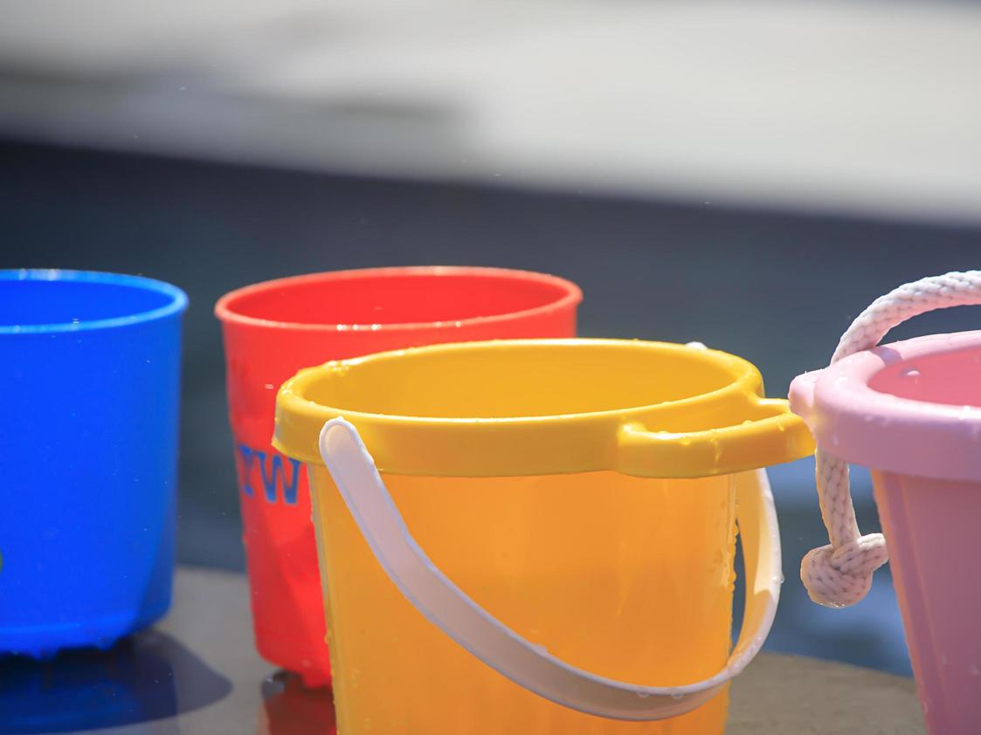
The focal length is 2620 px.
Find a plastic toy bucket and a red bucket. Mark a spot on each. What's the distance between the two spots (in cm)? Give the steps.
Plastic toy bucket: pixel (537, 555), depth ≈ 85.4 cm
Red bucket: pixel (327, 336), depth ≈ 98.7 cm
Offset in the image plane ≈ 11.4 cm
Depth offset = 98.7 − 85.4 = 13.3 cm
Straight-line distance = √(offset in the image plane² + depth offset²) = √(11.4² + 13.3²) = 17.5 cm
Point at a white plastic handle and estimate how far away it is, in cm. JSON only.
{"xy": [503, 637], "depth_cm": 83.1}
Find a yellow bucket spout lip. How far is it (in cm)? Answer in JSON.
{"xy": [557, 435], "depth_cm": 83.5}
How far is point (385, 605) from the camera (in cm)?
86.6
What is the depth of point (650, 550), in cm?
87.0
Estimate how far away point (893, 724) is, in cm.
97.0
